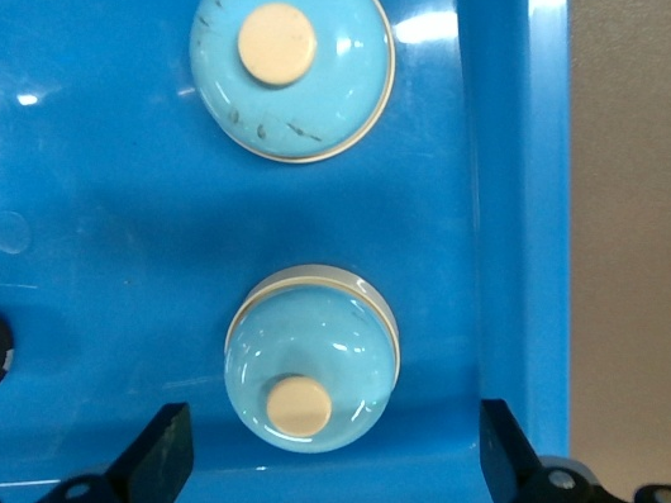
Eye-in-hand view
Question: how much to nudge the hand left or right for the tray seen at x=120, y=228
Answer: 8.1cm left.

Question: How far in front of the end effector tip, along its axis, is the tray?
Answer: 2.5cm.

